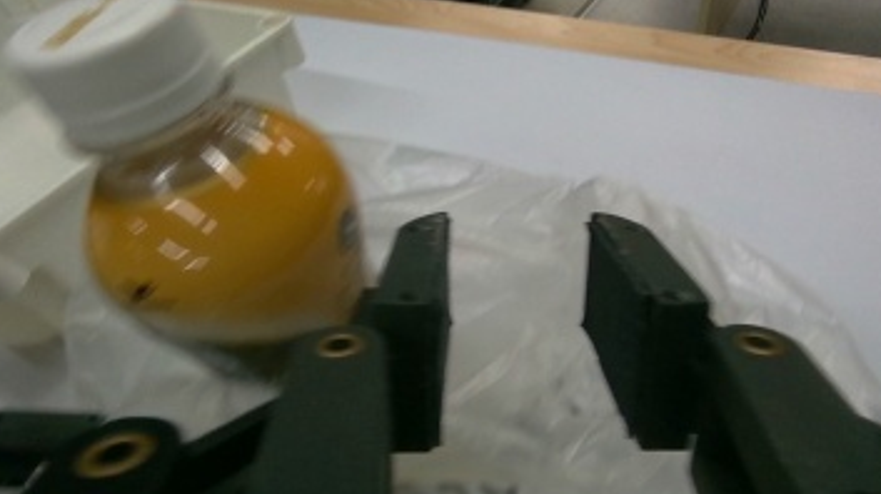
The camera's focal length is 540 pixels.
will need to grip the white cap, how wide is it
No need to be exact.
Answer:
1 inch.
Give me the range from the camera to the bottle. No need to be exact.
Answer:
4 inches.
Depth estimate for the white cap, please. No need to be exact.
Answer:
3 inches.
